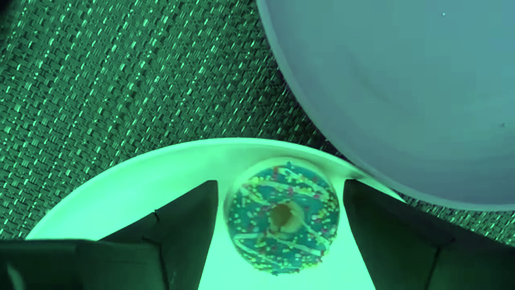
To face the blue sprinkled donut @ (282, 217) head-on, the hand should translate 0.1 cm to the left and 0.5 cm down.
